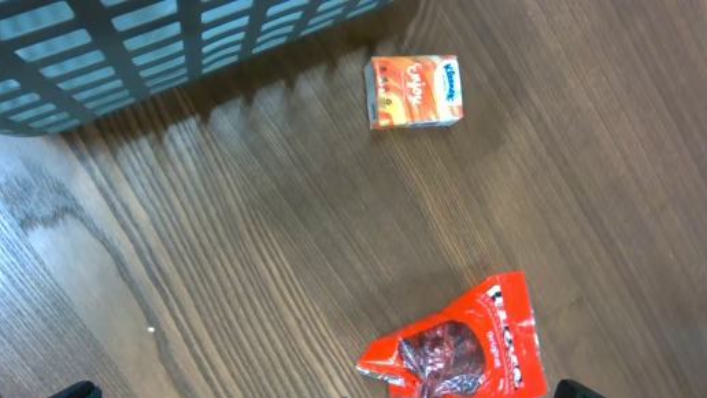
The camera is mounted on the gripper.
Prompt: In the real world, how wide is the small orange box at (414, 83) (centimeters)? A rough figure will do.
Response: Just about 5 cm.

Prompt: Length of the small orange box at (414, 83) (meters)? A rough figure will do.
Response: My estimate is 0.08 m.

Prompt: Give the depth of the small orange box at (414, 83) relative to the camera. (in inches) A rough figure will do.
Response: 14 in or so.

